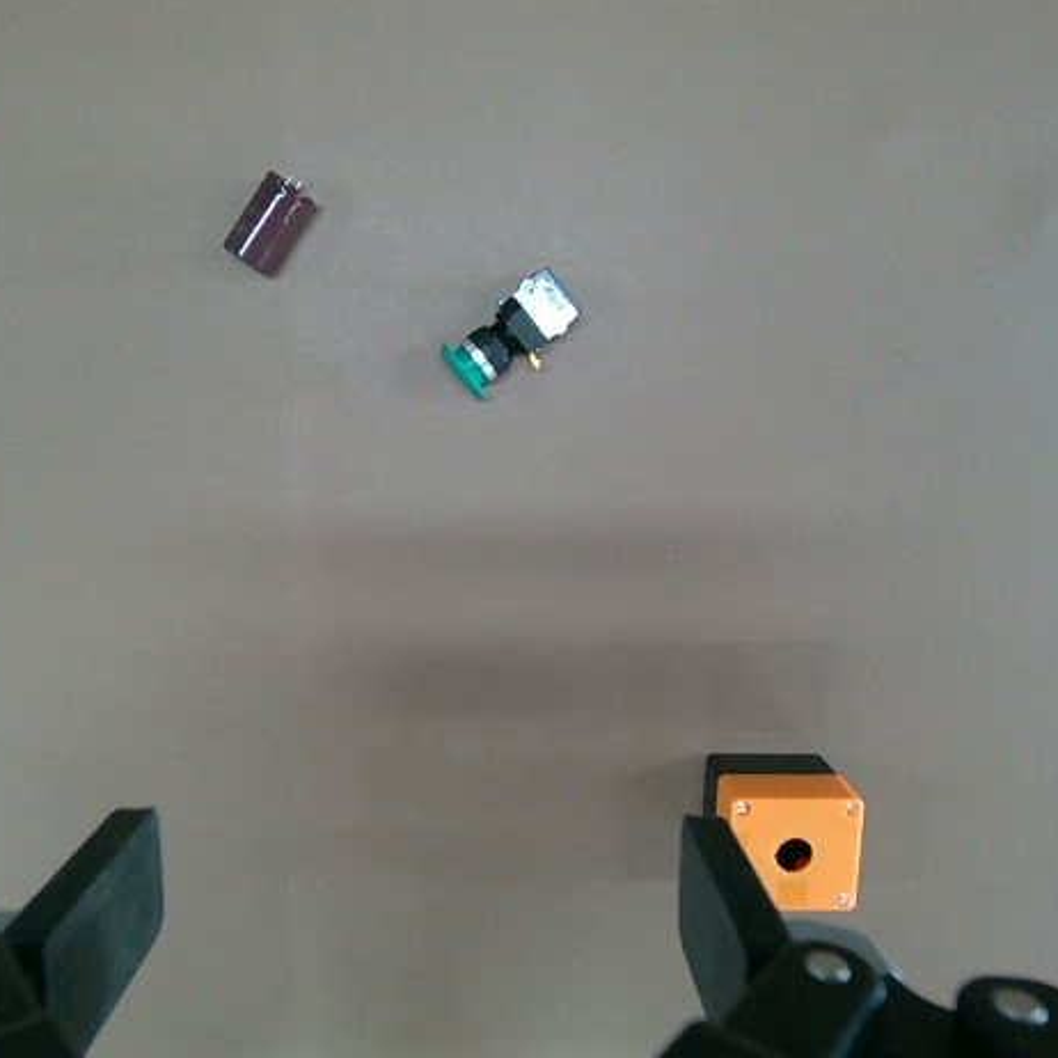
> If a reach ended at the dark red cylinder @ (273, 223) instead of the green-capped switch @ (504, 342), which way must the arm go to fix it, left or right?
right
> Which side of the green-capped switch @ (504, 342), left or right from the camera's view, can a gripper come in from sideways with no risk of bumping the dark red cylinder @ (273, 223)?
right
